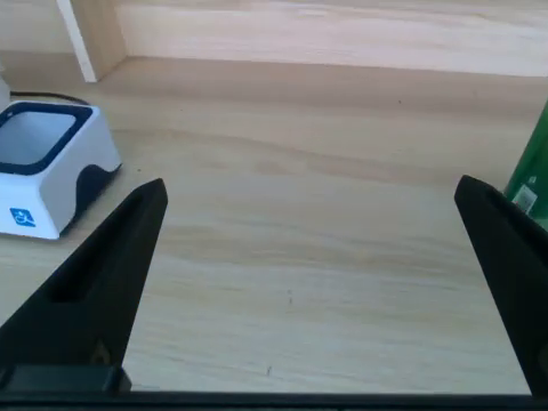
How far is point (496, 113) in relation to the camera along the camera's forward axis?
0.473 metres

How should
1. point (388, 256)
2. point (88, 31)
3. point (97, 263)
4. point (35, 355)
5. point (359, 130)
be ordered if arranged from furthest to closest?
1. point (88, 31)
2. point (359, 130)
3. point (388, 256)
4. point (97, 263)
5. point (35, 355)

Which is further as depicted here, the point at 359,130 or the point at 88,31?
the point at 88,31

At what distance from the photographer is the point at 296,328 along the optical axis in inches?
10.22

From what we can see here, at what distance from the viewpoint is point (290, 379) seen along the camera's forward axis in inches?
9.21

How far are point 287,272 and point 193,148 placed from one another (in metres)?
0.203

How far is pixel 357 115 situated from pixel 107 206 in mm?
309

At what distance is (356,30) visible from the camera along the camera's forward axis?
54.6 cm

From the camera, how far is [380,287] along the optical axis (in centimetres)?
28.3

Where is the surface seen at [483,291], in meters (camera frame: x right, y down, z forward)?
(0.159, 0.066, 0.277)

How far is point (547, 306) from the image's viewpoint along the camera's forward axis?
0.252 ft

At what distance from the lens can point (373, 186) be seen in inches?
14.58

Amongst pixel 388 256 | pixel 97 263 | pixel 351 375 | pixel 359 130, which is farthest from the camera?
pixel 359 130

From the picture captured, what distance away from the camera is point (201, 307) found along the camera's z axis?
0.273 meters

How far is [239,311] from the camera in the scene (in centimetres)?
27.0

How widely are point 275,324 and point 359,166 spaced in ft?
0.666

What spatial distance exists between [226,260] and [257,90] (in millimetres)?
305

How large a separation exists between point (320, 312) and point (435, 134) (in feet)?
0.932

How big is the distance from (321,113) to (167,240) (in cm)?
26.2

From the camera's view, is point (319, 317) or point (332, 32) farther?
point (332, 32)

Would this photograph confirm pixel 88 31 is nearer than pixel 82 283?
No

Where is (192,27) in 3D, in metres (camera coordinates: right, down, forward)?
(-0.127, -0.276, 0.586)

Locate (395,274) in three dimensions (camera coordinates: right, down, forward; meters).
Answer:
(0.096, 0.055, 0.291)
